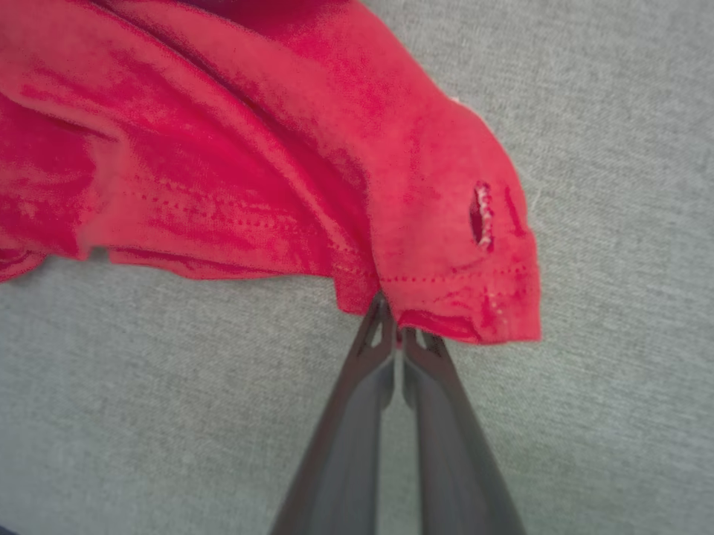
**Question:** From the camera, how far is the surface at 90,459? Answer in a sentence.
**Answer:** In this image, the depth of the surface at 90,459 is roughly 12.8 centimetres.

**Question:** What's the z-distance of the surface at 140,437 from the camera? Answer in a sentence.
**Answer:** Looking through the camera, the surface at 140,437 is about 12.3 centimetres away.

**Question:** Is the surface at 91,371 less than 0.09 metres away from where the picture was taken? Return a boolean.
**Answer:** False

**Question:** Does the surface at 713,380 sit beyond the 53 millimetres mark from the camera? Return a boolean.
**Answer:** True

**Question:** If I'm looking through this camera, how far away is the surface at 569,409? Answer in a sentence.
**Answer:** The camera is separated from the surface at 569,409 by 10.3 centimetres.

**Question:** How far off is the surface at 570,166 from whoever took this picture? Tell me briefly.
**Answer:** The depth of the surface at 570,166 is 10.6 centimetres.

